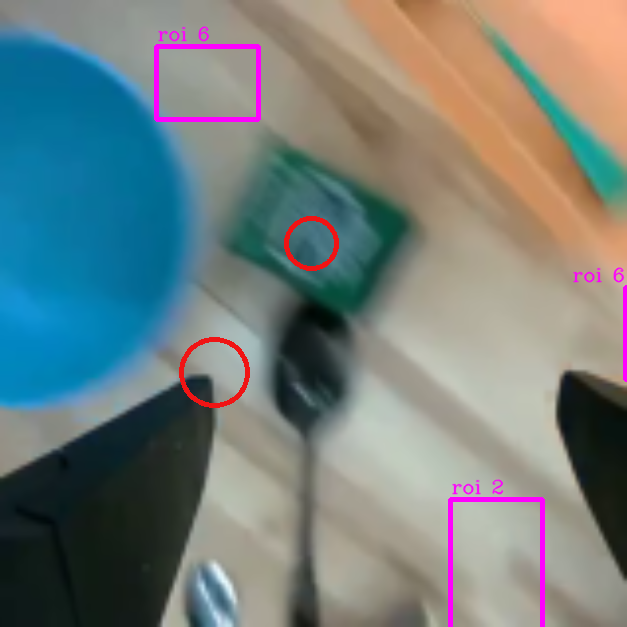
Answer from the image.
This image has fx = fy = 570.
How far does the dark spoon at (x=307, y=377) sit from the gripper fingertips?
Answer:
7.4 inches
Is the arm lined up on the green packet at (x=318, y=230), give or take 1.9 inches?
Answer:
yes
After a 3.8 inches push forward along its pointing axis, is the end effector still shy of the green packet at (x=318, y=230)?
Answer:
yes
